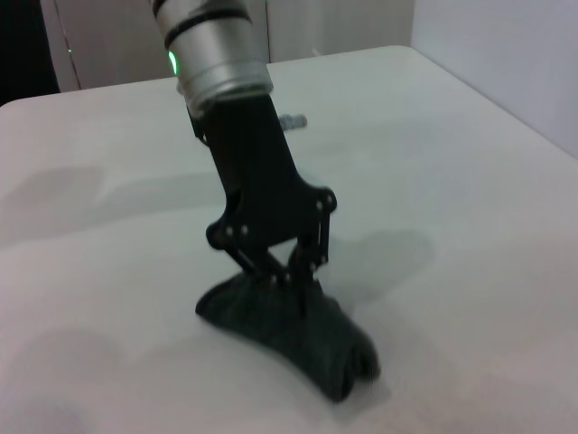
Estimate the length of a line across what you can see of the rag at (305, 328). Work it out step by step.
Physical size ≈ 12.4 cm
Opposite edges: (228, 280), (378, 374)
Size in the image = √((378 − 228)² + (374 − 280)²) = 177 px
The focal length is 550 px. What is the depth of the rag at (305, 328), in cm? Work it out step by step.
Depth = focal length × physical size ÷ size in the image = 550 × 12.4 ÷ 177 = 38.5 cm
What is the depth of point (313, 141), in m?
0.607
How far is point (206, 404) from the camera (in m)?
0.351
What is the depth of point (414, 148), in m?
0.593
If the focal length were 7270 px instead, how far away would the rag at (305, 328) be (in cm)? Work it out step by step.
Depth = focal length × physical size ÷ size in the image = 7270 × 12.4 ÷ 177 = 509.3 cm
